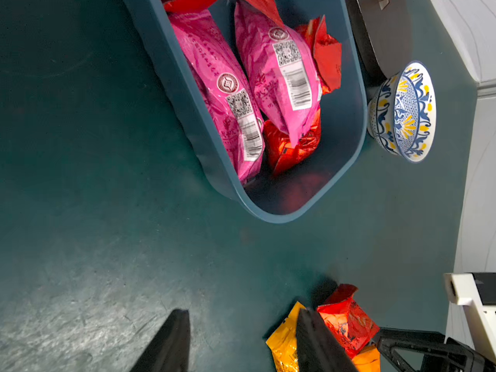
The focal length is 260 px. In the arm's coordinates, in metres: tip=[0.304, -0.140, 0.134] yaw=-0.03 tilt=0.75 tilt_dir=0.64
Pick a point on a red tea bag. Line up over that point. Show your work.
Red tea bag: pixel (353, 329)
Going straight down, the gripper lands at: (147, 248)
Gap right in the image ≈ 0.219 m
Gap up in the image ≈ -0.115 m
Image right, in the arm's axes = (cos(yaw), sin(yaw)) = (cos(-0.03), sin(-0.03)) = (1.000, -0.030)
Image up, in the arm's axes = (-sin(yaw), cos(yaw)) = (0.030, 1.000)
Move = gap right × image right + gap up × image up = 0.219 × (1.000, -0.030) + (-0.115) × (0.030, 1.000) = (0.216, -0.122) m
New position = tip + move = (0.304, -0.140) + (0.216, -0.122) = (0.520, -0.262) m
Length of the move = √(0.216² + (-0.122)²) = 0.248 m
Lined up already (within 0.02 m)? 0.248 ≥ 0.02, so no
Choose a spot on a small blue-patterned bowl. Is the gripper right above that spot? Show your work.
Small blue-patterned bowl: pixel (416, 114)
Going straight down, the gripper lands at: (147, 248)
Gap right in the image ≈ 0.360 m
Gap up in the image ≈ 0.127 m
Image right, in the arm's axes = (cos(yaw), sin(yaw)) = (cos(-0.03), sin(-0.03)) = (1.000, -0.030)
Image up, in the arm's axes = (-sin(yaw), cos(yaw)) = (0.030, 1.000)
Move = gap right × image right + gap up × image up = 0.360 × (1.000, -0.030) + 0.127 × (0.030, 1.000) = (0.364, 0.116) m
New position = tip + move = (0.304, -0.140) + (0.364, 0.116) = (0.668, -0.024) m
Length of the move = √(0.364² + 0.116²) = 0.382 m
Lined up (within 0.02 m)? 0.382 ≥ 0.02, so no
